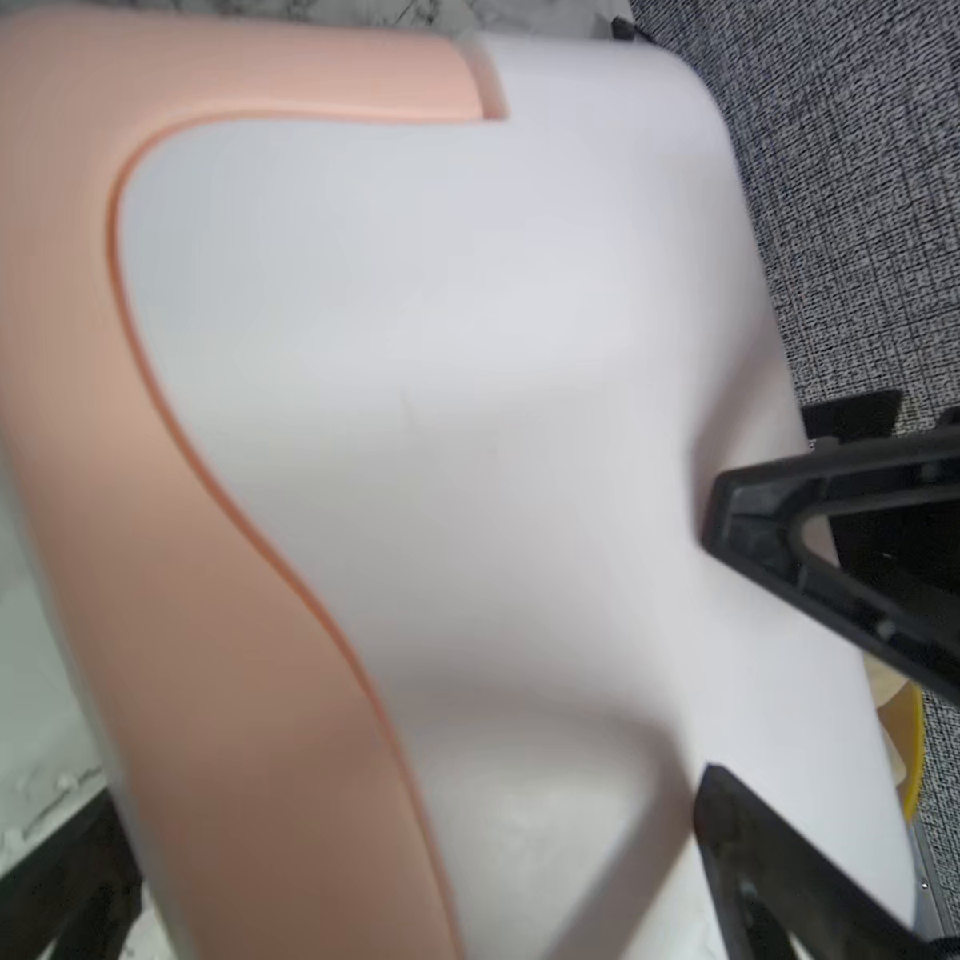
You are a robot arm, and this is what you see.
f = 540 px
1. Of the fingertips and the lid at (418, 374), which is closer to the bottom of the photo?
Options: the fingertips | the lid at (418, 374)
the fingertips
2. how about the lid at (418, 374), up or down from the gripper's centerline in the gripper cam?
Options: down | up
up
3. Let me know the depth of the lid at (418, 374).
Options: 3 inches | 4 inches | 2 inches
3 inches
